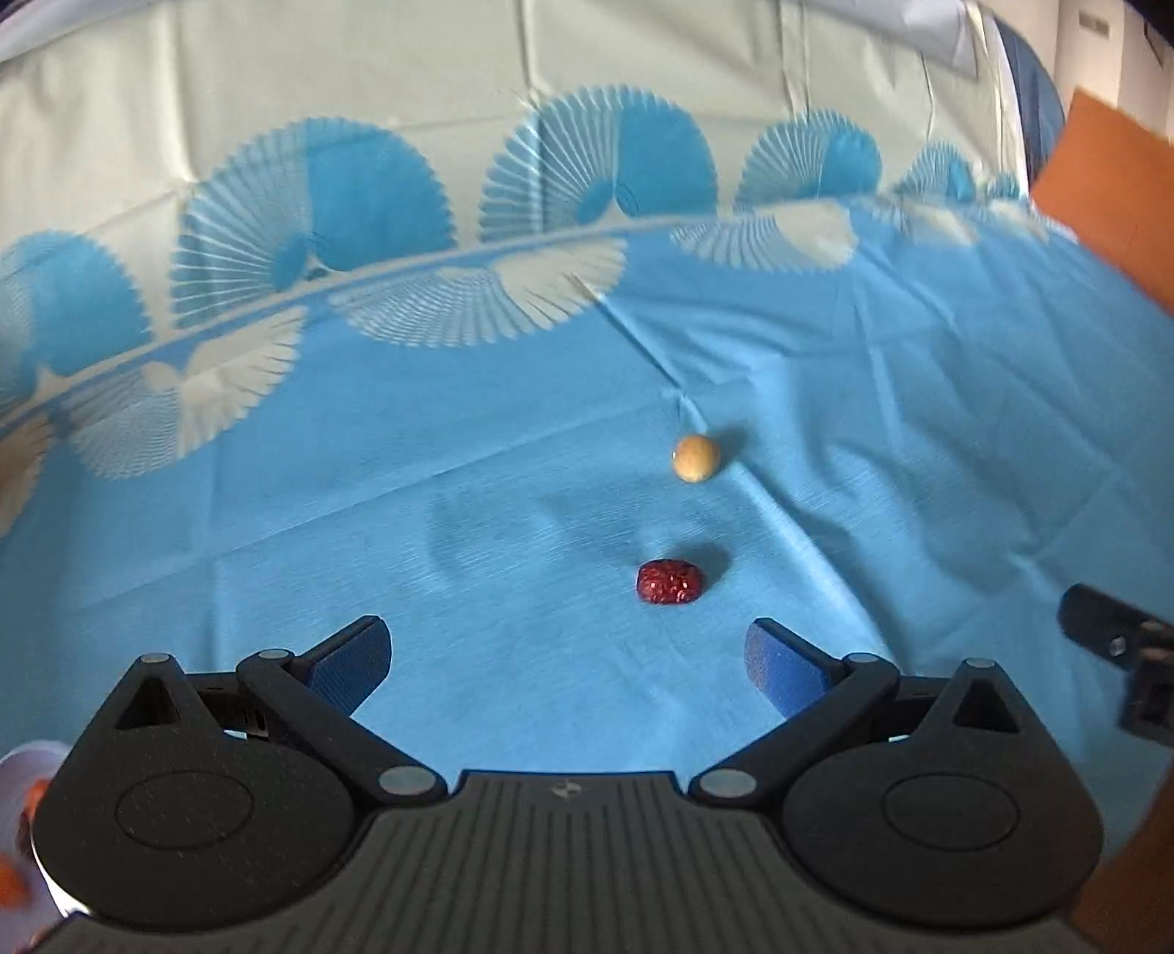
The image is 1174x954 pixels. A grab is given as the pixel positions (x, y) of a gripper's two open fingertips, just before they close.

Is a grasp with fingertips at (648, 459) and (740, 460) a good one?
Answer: Yes

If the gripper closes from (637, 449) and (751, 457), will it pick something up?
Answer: Yes

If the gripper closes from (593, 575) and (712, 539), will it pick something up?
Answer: No

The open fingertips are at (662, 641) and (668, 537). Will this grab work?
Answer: Yes

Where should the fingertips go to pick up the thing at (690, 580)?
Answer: [[664, 552], [671, 625]]

